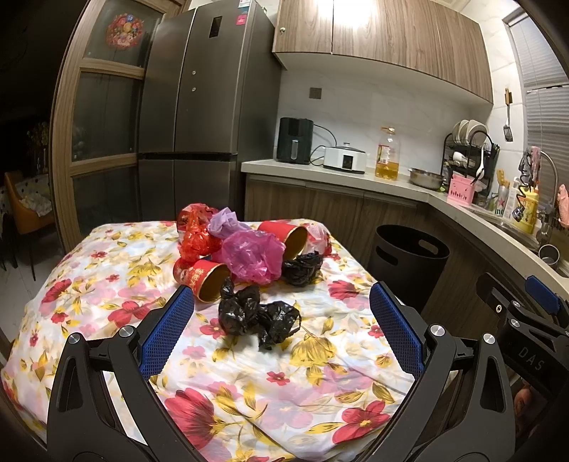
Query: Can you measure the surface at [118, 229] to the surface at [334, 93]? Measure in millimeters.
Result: 1546
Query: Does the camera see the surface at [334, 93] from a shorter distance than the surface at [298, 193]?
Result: nope
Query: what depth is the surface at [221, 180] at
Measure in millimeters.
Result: 1012
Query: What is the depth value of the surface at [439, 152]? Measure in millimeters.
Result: 1262
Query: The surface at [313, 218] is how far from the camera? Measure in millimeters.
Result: 1100
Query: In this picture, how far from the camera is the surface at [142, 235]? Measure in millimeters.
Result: 499
